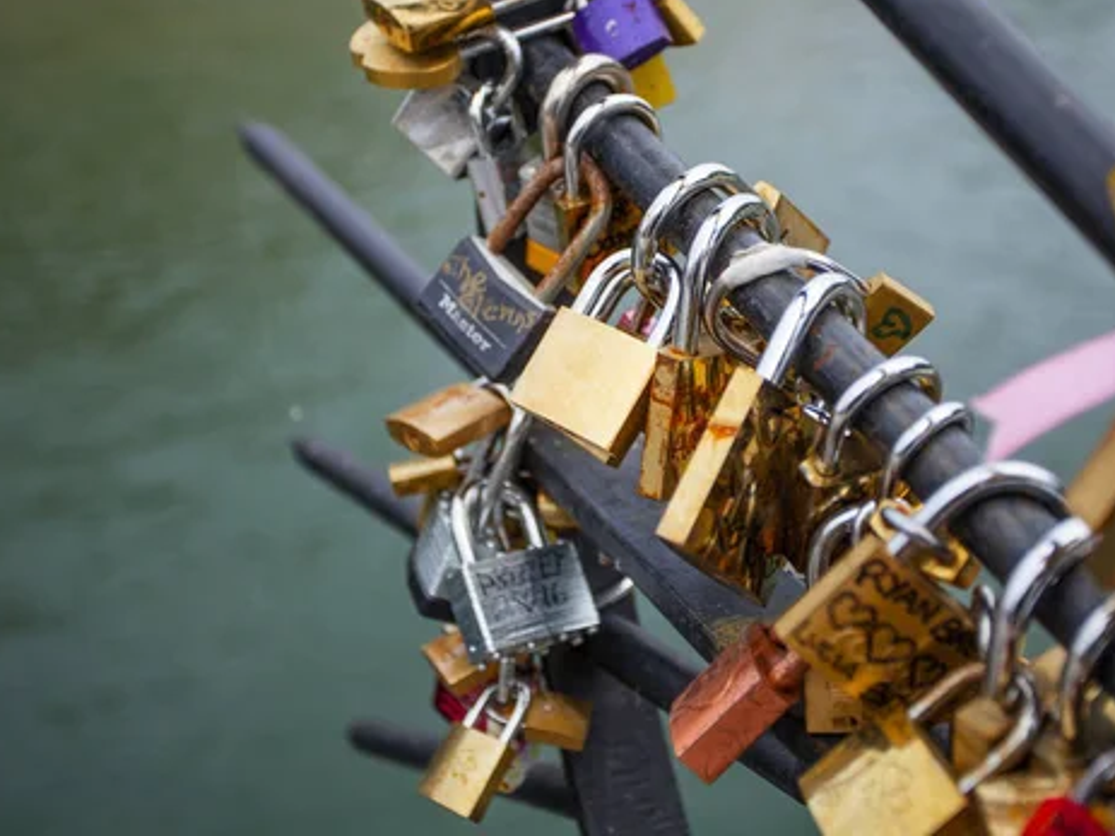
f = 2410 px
How long is the metal loop at (1029, 596), as best you can tell? -> 4.4 cm
Longest visible extent of the small gold padlock at (475, 760)? -> 4.8 cm
How long is the padlock at (752, 456) physically? -> 8.1 cm
Planning a pinch grasp: is the silver padlock at (516, 589) narrower than the 2.9 cm finger gap? -> No
